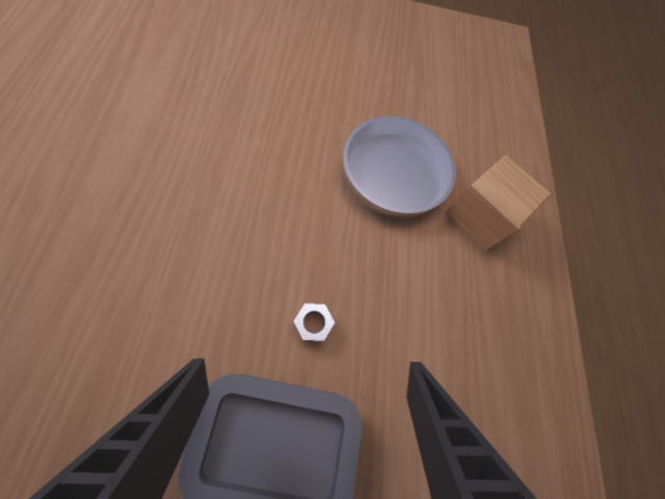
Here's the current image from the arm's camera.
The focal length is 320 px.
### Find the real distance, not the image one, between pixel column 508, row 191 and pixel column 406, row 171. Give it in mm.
67

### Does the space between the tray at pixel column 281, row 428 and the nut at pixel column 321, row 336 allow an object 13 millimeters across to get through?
yes

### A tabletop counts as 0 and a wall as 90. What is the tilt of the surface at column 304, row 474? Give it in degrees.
0

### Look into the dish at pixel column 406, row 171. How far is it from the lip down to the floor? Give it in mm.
12

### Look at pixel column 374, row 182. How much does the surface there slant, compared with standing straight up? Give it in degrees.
90

